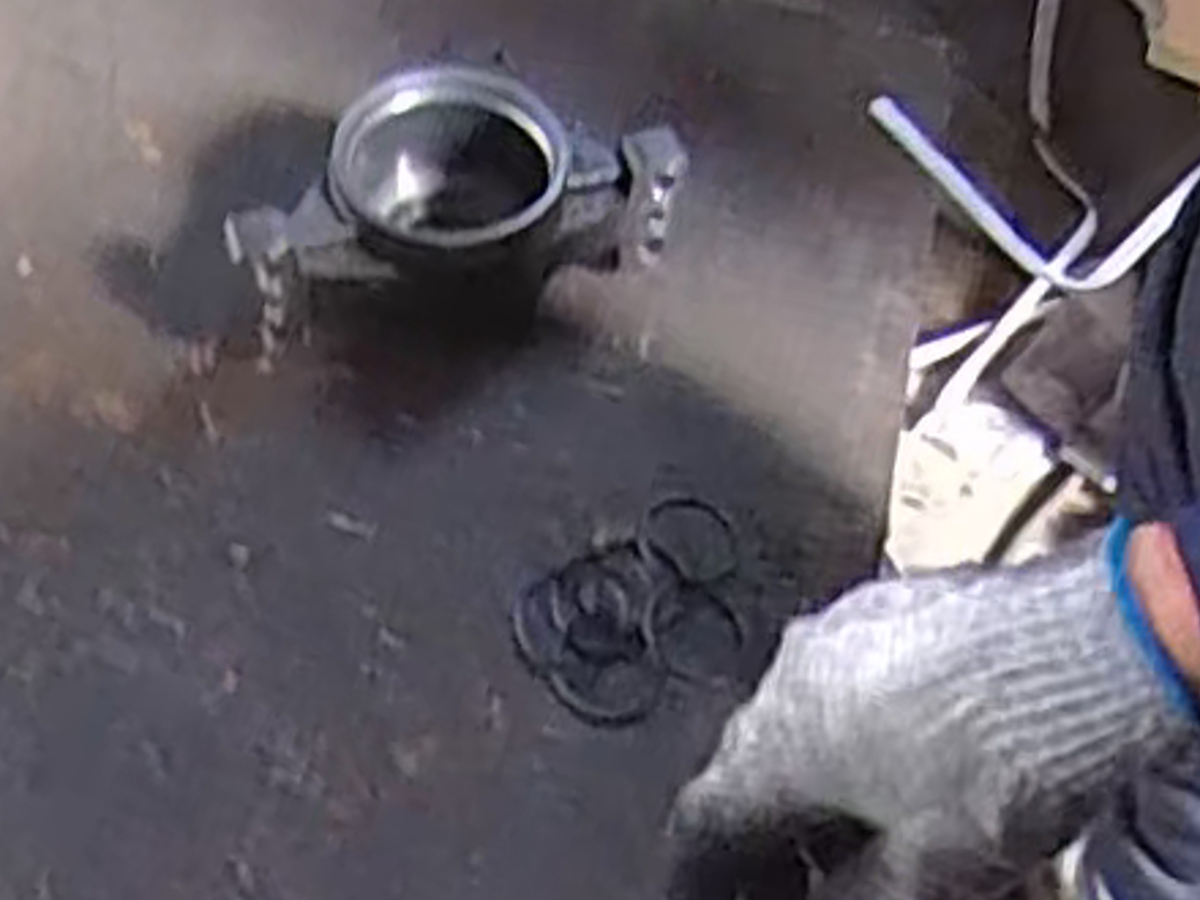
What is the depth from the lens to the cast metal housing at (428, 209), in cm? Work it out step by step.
Opposite edges: (225, 248), (678, 134)
Physical span parallel to the image plane ≈ 23.6 cm
Span in the image = √((678 - 225)² + (248 - 134)²) = 467 px
Focal length ≈ 1710 px
Depth = focal length × physical span / span in the image = 1710 × 23.6 / 467 = 86.4 cm
